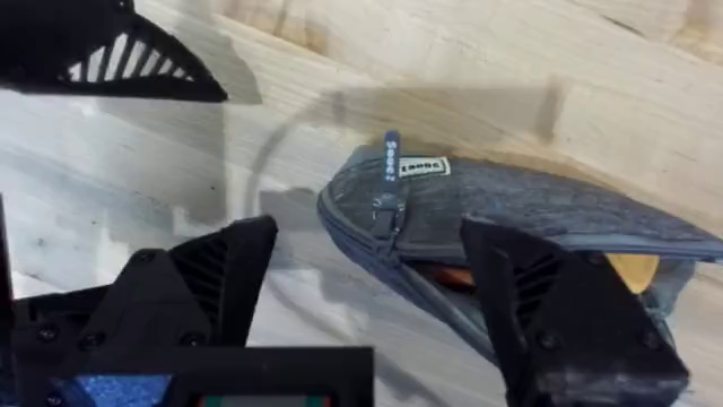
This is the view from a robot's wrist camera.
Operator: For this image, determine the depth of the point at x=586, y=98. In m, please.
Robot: Somewhere near 0.278 m.
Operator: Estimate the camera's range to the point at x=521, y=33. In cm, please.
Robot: 27.3 cm or so.
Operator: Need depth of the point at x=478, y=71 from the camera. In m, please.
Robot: 0.277 m.
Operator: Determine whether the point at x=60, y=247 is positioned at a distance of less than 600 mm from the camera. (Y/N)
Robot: Y
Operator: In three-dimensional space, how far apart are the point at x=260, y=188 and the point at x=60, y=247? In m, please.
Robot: Straight line: 0.157 m.
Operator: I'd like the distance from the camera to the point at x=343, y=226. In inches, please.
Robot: I'd say 9.1 in.
